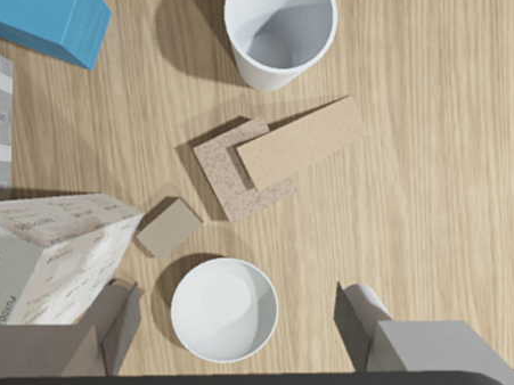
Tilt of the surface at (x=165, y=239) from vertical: 90 degrees
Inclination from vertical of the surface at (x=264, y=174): 72 degrees
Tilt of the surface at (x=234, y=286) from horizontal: 0 degrees
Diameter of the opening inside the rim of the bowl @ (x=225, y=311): 10.7 cm
